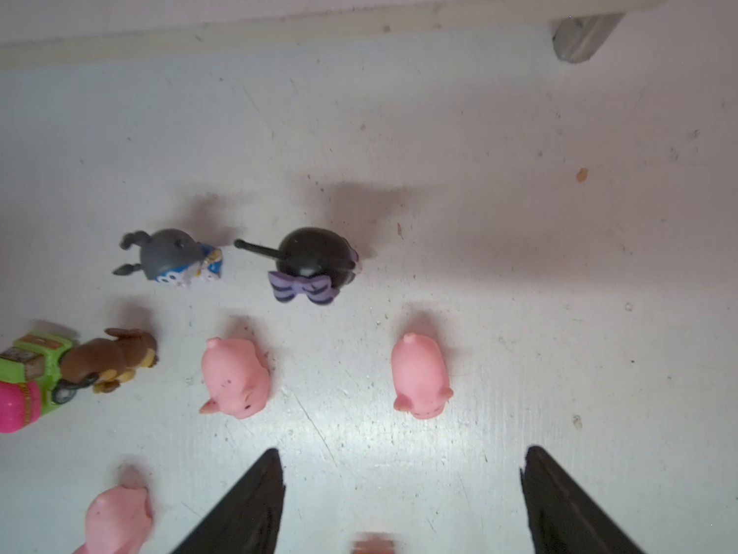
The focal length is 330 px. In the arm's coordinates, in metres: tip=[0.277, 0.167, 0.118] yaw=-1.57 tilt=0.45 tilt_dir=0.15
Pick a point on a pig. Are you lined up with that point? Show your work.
Pig: pixel (420, 378)
Going straight down, the gripper lands at: (413, 372)
Gap right in the picture: about 0.004 m
Gap up in the picture: about -0.003 m
Picture right, in the arm's axes = (cos(yaw), sin(yaw)) = (cos(-1.57), sin(-1.57)) = (0.001, -1.000)
Picture up, in the arm's axes = (-sin(yaw), cos(yaw)) = (1.000, 0.001)
Move = gap right * picture right + gap up * picture up = 0.004 * (0.001, -1.000) + (-0.003) * (1.000, 0.001) = (-0.003, -0.004) m
Goal = tip + move = (0.277, 0.167) + (-0.003, -0.004) = (0.274, 0.163) m
Distance to move = sqrt((-0.003)^2 + (-0.004)^2) = 0.005 m
Lined up (within 0.02 m)? 0.005 < 0.02, so yes
